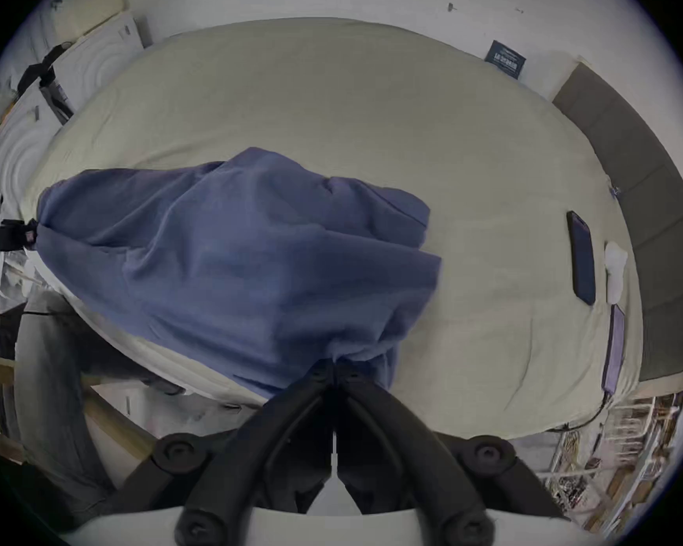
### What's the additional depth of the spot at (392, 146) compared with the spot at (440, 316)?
4.9 centimetres

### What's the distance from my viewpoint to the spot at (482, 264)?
18.8 centimetres

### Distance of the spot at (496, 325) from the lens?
17.2 centimetres

